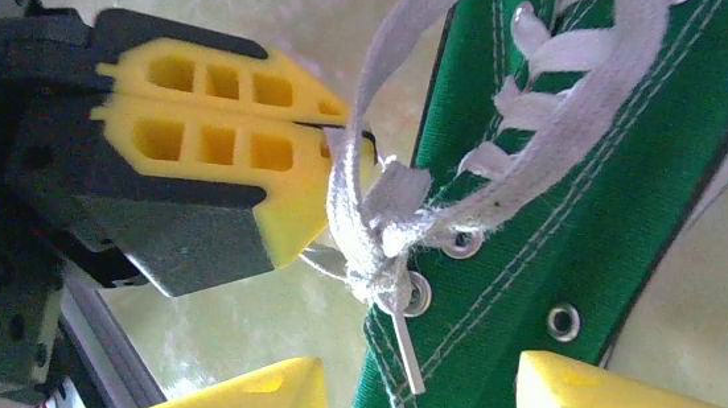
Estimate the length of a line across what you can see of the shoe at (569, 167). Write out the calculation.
True span ≈ 7.6 cm
Edge pixels: (378, 33), (673, 240)
Apparent span = √((673 − 378)² + (240 − 33)²) = 360 px
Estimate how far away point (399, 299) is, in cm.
10.6
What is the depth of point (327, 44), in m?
0.218
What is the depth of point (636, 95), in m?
0.106
